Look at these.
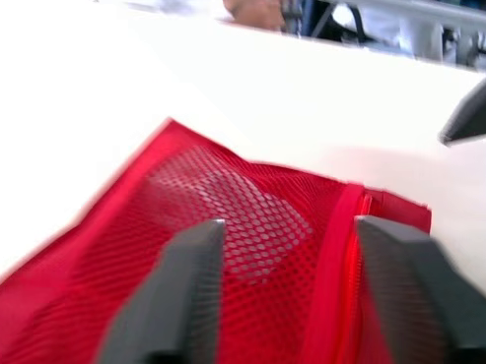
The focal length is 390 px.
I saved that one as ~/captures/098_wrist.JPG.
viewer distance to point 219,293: 8.2 cm
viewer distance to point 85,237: 19.2 cm
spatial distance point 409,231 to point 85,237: 15.9 cm
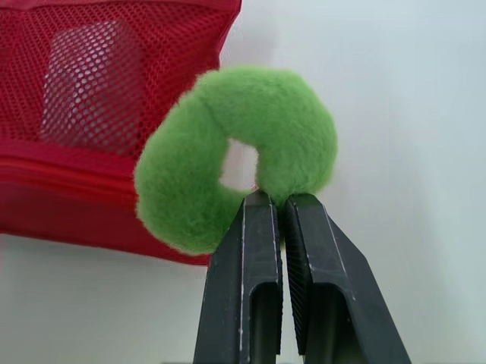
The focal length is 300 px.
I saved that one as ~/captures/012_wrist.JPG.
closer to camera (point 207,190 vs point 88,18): point 207,190
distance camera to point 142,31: 16.6 cm
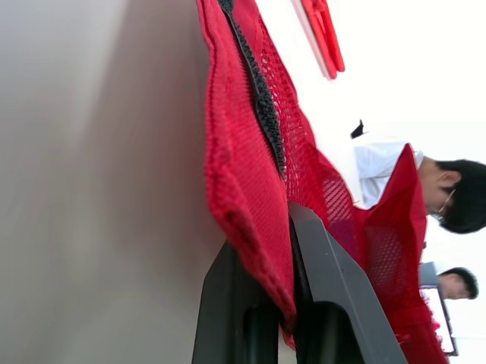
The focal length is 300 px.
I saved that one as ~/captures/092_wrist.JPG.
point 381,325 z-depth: 5.6 cm
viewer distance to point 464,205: 89.0 cm
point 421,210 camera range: 18.5 cm
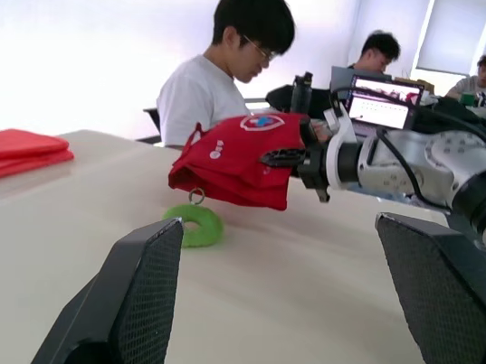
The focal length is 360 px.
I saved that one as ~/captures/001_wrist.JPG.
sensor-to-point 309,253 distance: 42.4 cm
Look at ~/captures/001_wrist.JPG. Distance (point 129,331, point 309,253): 38.1 cm
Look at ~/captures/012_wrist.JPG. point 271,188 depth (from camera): 8.7 cm
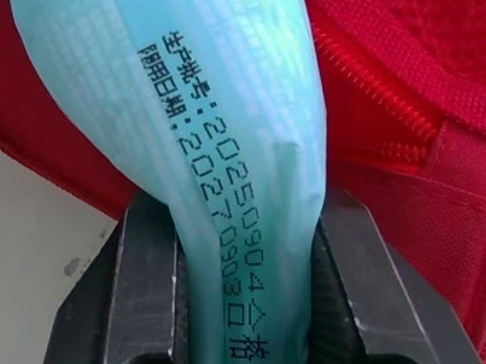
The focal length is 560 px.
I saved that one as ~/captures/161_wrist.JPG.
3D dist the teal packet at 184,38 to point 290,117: 1.7 cm
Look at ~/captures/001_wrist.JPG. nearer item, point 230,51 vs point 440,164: point 440,164
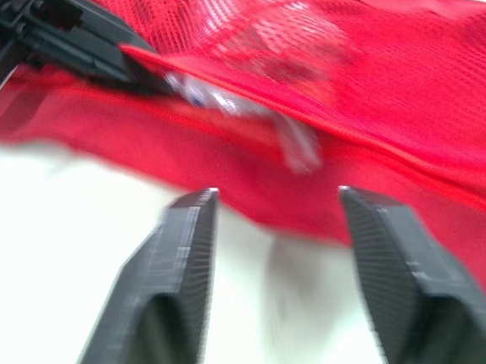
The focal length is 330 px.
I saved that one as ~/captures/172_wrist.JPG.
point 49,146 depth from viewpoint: 17.7 cm
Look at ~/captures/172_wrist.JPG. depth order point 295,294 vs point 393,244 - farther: point 295,294
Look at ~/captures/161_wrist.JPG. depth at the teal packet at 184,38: 6.8 cm
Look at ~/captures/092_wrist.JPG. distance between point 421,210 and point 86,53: 19.4 cm
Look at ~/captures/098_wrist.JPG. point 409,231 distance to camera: 8.3 cm
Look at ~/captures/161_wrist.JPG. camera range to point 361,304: 6.3 cm
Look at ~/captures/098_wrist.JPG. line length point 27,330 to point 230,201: 10.8 cm
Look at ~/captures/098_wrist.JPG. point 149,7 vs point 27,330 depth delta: 61.2 cm
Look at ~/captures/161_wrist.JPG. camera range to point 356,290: 6.4 cm
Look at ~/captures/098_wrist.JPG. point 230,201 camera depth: 20.9 cm
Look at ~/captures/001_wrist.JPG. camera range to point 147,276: 7.2 cm
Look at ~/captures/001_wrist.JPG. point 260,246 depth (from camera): 42.7 cm
